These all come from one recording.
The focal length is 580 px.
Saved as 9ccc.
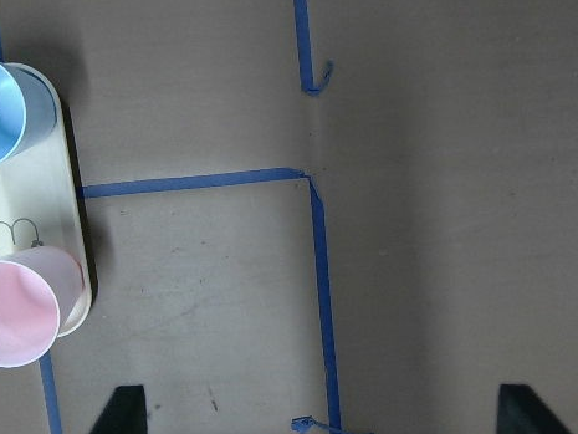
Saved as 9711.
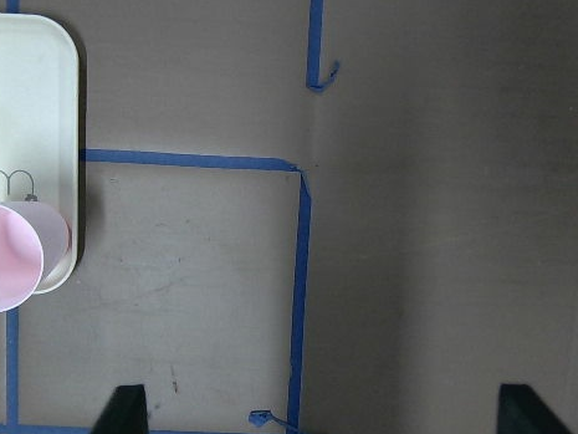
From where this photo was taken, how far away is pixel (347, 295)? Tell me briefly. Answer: Maybe 0.490 m.
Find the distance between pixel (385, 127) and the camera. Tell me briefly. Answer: Maybe 0.467 m.
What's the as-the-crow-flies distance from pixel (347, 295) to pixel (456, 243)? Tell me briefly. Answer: Roughly 0.101 m.
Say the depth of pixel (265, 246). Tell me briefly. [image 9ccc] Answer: It's about 0.477 m away.
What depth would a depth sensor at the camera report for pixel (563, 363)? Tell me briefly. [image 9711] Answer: Its depth is about 0.507 m.
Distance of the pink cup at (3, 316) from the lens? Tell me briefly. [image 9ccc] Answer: Roughly 0.435 m.
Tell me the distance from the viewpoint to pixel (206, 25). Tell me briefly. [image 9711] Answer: It's 0.449 m away.
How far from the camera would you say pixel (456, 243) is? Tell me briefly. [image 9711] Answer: It's about 0.486 m away.
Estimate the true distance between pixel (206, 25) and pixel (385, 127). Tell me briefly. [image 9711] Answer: Just about 0.165 m.
